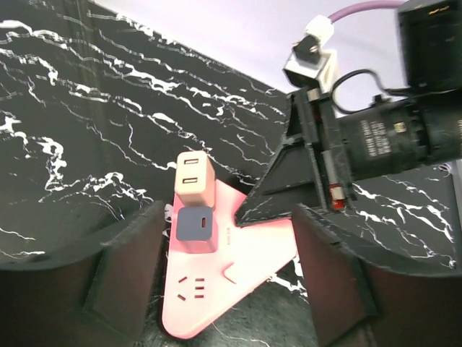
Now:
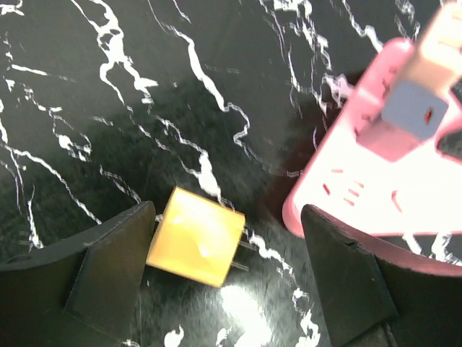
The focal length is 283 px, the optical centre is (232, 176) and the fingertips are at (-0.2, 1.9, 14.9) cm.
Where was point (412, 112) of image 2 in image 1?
[194, 226]
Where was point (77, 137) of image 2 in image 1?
out of view
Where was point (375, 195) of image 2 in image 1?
[214, 280]
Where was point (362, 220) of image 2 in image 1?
[215, 303]
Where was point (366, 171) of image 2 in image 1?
[201, 268]
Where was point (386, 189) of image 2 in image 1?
[218, 272]
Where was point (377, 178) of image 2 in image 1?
[210, 268]
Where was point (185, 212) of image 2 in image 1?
out of view
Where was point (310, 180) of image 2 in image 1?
[168, 297]
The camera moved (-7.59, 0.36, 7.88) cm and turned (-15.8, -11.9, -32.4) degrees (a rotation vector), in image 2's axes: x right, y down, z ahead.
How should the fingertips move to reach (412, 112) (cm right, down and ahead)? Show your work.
Match in image 1: (194, 226)
Lens distortion: small
Without the rotation = (194, 226) rotated by (15.8, 11.9, 32.4) degrees = (251, 140)
Shift in x = 251 - 412 = -161 px
Pixels from centre = 251 - 232 = 19 px
Depth = (focal length * move right - pixels from centre * move ahead) / shift = (283 * (-7.59) - 19 * 7.88) / (-161) = (-2147.97 - 149.72) / (-161) = -2297.69 / (-161) = 14.3 cm
Right of the camera: about 9.3 cm
Down from the camera: about -3.2 cm
Offset = (right, down, depth) - fingertips = (9.3, -3.2, 14.3) - (-0.2, 1.9, 14.9) = (9.5, -5.1, -0.6) cm
Between the fingers? no
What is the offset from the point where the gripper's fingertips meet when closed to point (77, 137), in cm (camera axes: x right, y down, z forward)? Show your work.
Match in image 1: out of view, so can't triangulate
Estimated depth: about 16.1 cm
Right of the camera = (x - centre x) * depth / focal length = (77 - 232) * 16.1 / 283 = -8.8 cm
Down from the camera = (y - centre y) * depth / focal length = (137 - 176) * 16.1 / 283 = -2.2 cm
Offset = (right, down, depth) - fingertips = (-8.8, -2.2, 16.1) - (-0.2, 1.9, 14.9) = (-8.6, -4.1, 1.2) cm
Between the fingers? no
